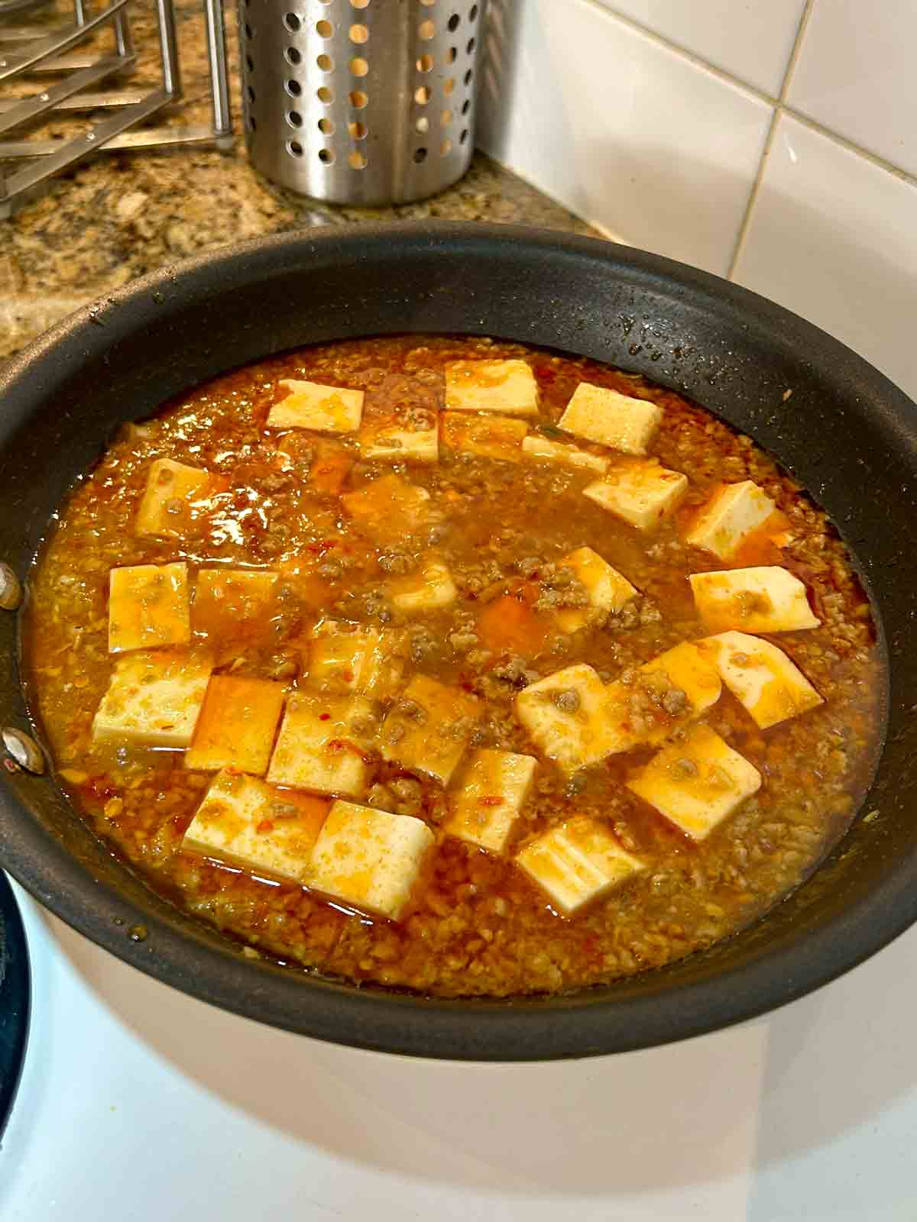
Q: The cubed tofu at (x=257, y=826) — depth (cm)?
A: About 42.6 cm
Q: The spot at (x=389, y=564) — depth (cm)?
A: About 48.6 cm
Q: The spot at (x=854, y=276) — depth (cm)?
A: About 53.1 cm
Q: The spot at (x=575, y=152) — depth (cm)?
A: About 61.4 cm
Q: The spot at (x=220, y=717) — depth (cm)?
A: About 44.8 cm
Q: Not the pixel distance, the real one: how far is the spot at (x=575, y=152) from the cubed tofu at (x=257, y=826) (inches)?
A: About 11.9 in
